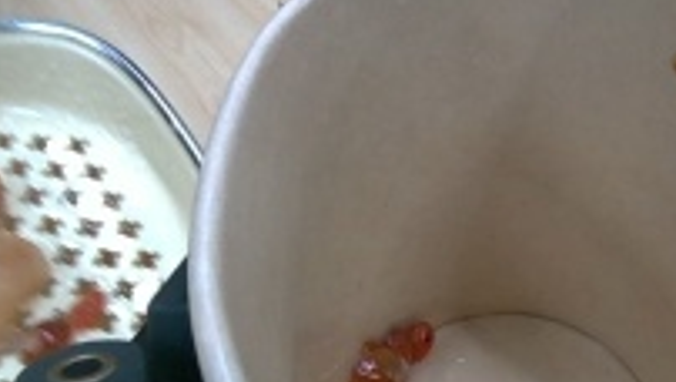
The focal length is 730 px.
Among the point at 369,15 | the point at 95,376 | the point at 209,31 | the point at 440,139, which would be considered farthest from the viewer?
the point at 209,31

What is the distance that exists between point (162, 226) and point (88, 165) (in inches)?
1.35

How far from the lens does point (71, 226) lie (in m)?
0.24

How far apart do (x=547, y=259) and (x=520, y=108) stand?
0.05 m

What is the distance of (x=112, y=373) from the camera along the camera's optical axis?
7.1 centimetres

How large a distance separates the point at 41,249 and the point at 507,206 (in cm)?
14.6

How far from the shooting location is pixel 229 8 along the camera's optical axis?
0.45 m

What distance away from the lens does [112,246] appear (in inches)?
9.23

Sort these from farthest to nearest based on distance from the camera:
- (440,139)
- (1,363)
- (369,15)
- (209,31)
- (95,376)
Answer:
(209,31)
(1,363)
(440,139)
(369,15)
(95,376)

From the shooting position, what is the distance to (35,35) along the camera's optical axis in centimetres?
24.8

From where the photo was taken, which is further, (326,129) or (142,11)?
(142,11)

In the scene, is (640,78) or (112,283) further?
(112,283)

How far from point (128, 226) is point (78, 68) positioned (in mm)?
55

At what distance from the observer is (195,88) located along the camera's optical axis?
41.2cm

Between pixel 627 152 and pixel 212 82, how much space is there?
32.1 cm

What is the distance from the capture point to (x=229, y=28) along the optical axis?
1.446 ft

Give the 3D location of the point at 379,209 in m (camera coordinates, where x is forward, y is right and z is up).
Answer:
(0.134, 0.008, -0.003)

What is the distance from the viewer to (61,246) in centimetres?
23.3

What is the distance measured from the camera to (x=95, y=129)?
0.26 metres

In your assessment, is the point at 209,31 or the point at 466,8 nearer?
the point at 466,8

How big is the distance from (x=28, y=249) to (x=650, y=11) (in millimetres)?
188

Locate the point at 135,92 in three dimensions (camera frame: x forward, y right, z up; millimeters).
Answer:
(242, -63, 31)

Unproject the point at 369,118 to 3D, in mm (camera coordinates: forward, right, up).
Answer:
(112, 5, 11)
